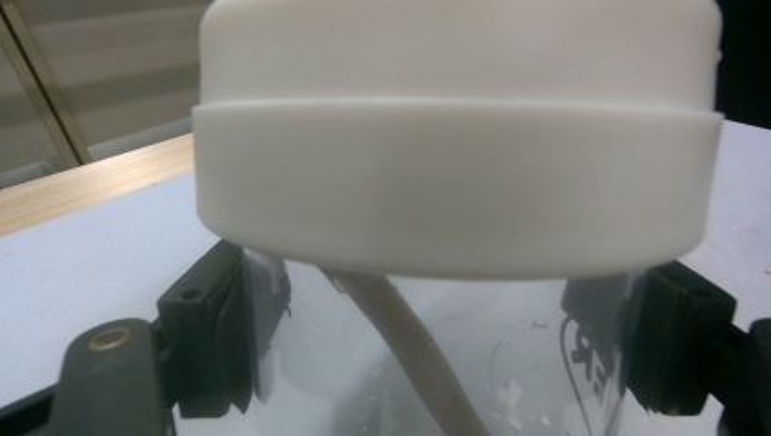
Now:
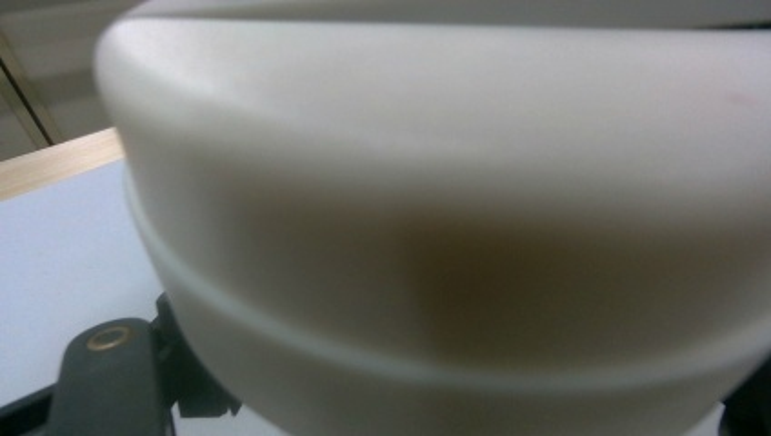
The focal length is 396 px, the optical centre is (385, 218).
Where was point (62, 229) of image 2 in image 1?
[86, 261]
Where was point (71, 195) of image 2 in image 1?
[96, 224]
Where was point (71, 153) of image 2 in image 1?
[97, 175]
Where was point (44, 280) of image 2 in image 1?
[65, 317]
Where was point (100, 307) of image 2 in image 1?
hidden
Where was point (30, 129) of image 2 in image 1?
[55, 136]
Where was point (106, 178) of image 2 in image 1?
[130, 208]
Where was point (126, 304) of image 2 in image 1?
hidden
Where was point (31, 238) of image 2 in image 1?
[55, 270]
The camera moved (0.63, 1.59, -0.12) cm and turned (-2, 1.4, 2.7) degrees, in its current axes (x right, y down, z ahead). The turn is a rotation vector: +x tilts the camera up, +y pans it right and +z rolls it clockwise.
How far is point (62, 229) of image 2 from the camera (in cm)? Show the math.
Same point in image 1: (86, 261)
Lens distortion: small
With the camera's turn undone = (86, 261) rotated by (2, -1.4, -2.7) degrees = (74, 262)
Parallax in y = 262 - 229 = 33 px
Pixels from centre = 262 - 218 = 44 px
Depth = (focal length · move down - pixels from centre · move ahead) / parallax = (396 · 1.59 - 44 · (-0.12)) / 33 = (629.64 - (-5.28)) / 33 = 634.92 / 33 = 19.2 cm
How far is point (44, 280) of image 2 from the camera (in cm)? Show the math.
Same point in image 1: (65, 317)
Lens distortion: small
With the camera's turn undone = (65, 317) rotated by (2, -1.4, -2.7) degrees = (56, 320)
Parallax in y = 320 - 280 = 40 px
Pixels from centre = 320 - 218 = 102 px
Depth = (focal length · move down - pixels from centre · move ahead) / parallax = (396 · 1.59 - 102 · (-0.12)) / 40 = (629.64 - (-12.24)) / 40 = 641.88 / 40 = 16.0 cm
